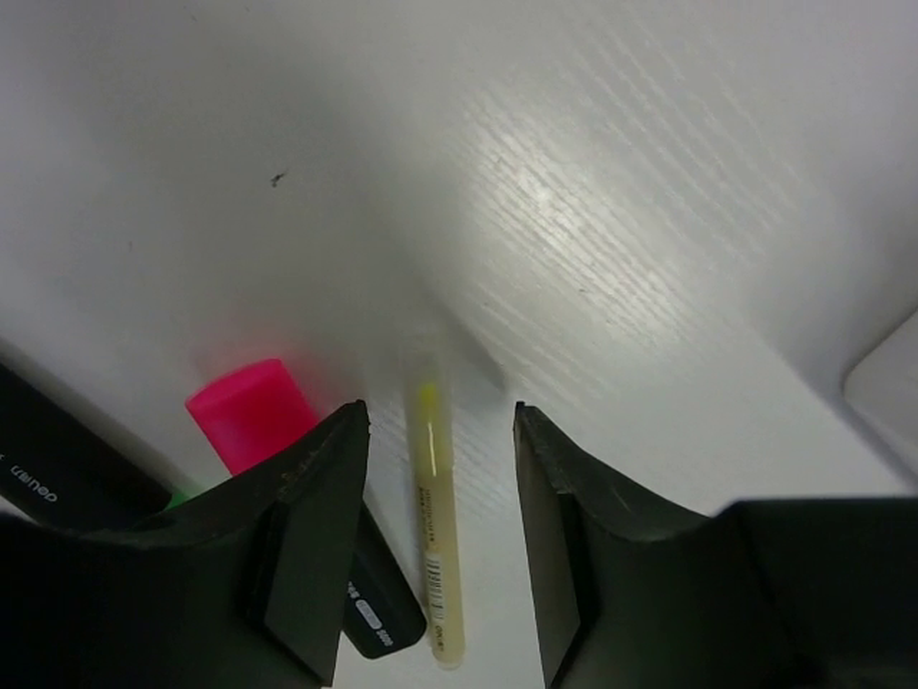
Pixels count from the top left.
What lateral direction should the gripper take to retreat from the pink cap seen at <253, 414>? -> right
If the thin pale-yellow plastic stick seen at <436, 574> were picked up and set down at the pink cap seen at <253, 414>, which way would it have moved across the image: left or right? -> left
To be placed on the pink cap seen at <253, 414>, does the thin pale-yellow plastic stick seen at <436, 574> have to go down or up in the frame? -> up
